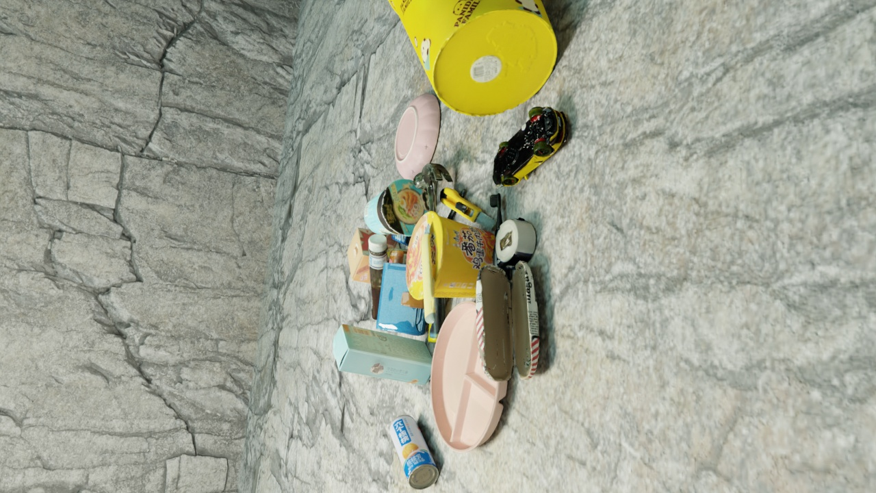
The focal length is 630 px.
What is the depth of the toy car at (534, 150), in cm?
90.1
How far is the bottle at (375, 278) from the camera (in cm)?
128.8
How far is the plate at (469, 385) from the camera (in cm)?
97.4
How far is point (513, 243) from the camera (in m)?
0.886
